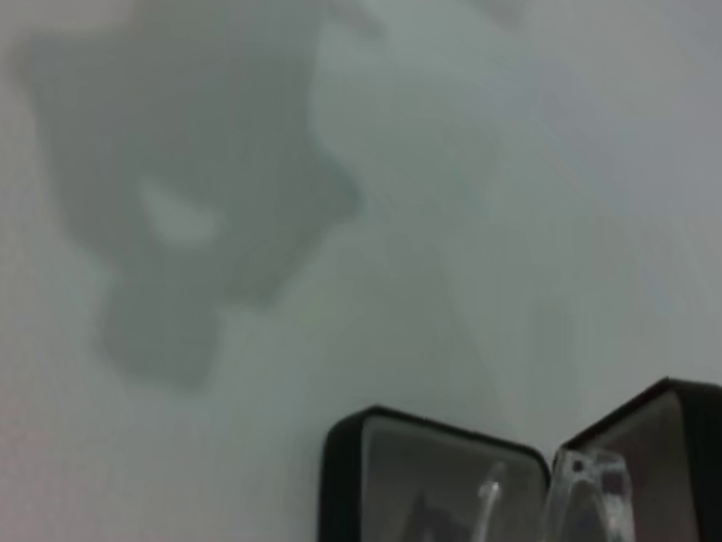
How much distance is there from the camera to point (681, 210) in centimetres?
37.4

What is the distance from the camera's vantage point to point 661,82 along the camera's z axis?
16.16 inches

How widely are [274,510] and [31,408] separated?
5.9 centimetres

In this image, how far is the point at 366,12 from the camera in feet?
0.986

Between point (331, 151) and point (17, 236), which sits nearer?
point (17, 236)

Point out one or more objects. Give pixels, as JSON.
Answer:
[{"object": "black glasses case", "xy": [349, 533]}, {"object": "clear glasses", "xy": [581, 533]}]

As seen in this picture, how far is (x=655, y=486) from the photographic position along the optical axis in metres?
0.192

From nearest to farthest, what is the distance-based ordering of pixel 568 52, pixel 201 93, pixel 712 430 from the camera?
pixel 712 430, pixel 201 93, pixel 568 52

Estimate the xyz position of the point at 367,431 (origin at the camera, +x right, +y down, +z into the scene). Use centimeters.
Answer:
(0.2, 3.7, 21.0)

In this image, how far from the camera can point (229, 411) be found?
210mm

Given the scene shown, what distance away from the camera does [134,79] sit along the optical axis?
0.763 ft

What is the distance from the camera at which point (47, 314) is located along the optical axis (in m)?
0.194

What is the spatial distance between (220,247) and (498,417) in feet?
0.305

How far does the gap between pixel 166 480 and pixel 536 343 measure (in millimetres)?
132

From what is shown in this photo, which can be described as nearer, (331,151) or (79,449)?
(79,449)

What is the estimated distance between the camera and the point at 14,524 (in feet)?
0.566

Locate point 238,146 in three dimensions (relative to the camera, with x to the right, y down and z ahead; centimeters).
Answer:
(-3.2, -3.3, 24.4)

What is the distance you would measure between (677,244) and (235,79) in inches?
7.60
